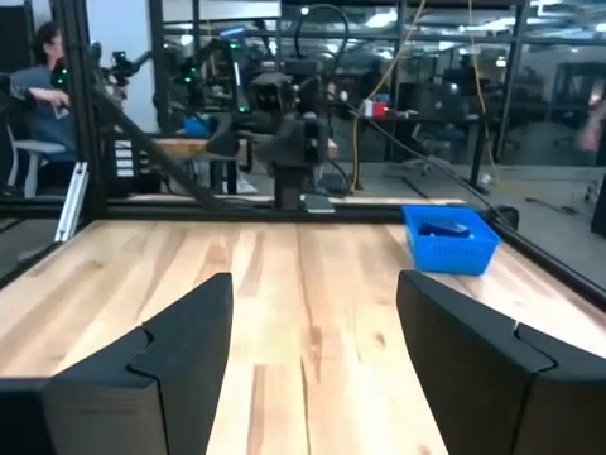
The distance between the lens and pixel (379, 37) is 165 inches.
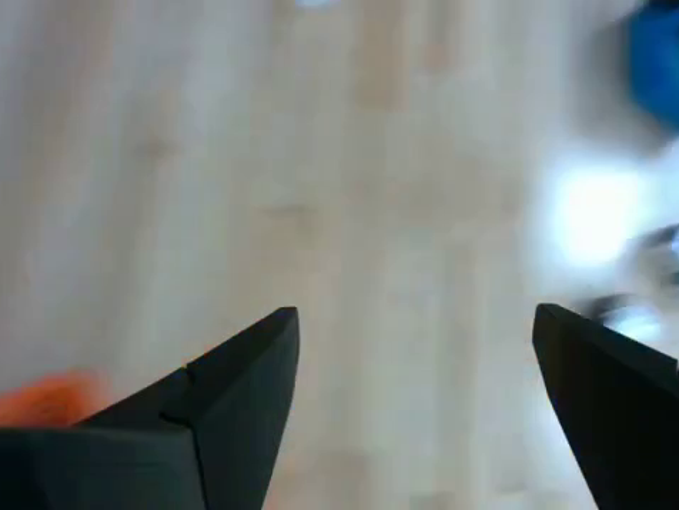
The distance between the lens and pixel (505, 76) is 14 inches.
